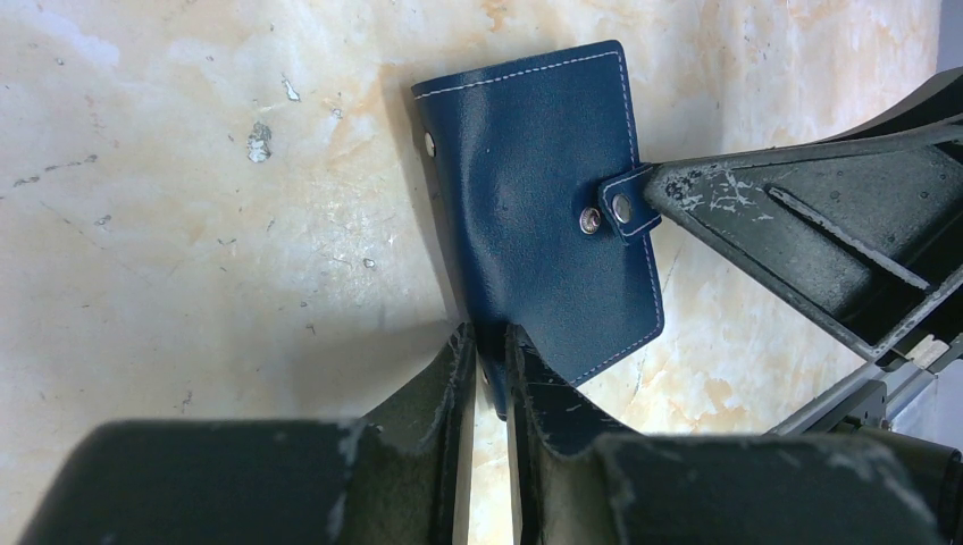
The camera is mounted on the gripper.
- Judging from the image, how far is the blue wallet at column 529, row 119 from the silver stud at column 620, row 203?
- 0.04 meters
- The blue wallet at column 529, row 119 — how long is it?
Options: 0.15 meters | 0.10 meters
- 0.10 meters
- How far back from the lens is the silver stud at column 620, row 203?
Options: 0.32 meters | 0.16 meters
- 0.16 meters
